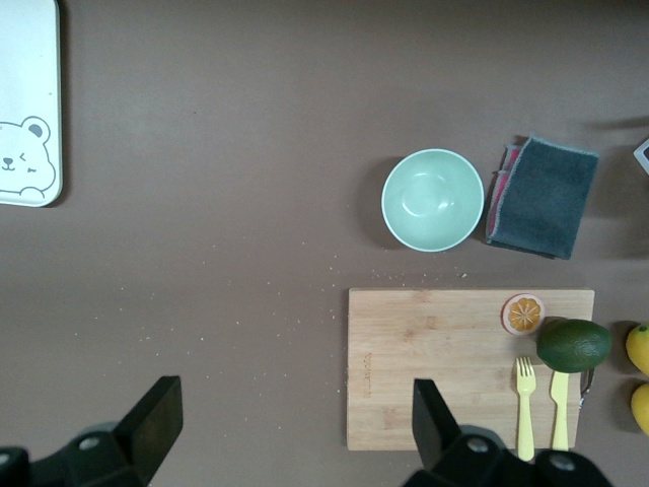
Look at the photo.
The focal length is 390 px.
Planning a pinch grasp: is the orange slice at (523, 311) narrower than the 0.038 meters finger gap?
No
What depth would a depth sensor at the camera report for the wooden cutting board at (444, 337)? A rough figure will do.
Approx. 0.53 meters
